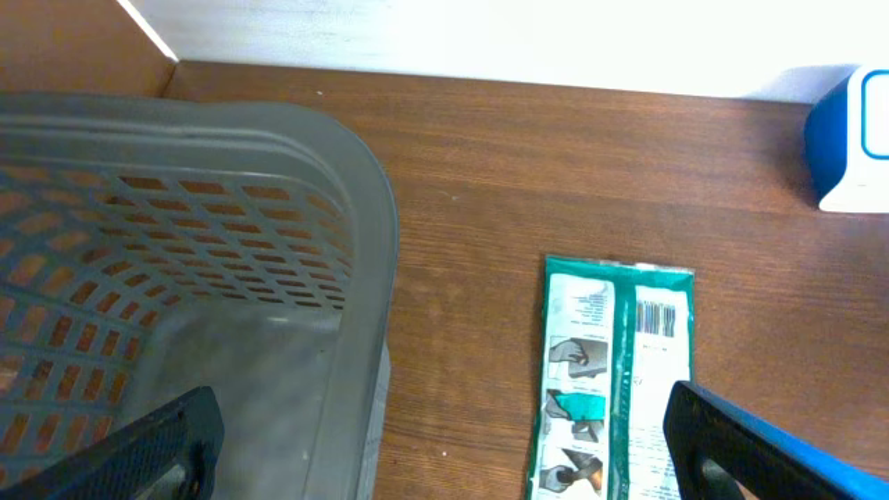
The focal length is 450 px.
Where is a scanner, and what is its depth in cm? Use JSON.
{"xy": [849, 139], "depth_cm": 42.2}
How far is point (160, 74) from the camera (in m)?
0.591
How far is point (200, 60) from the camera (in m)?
0.599
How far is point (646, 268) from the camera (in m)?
0.439
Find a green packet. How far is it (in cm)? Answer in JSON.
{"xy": [610, 375], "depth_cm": 40.2}
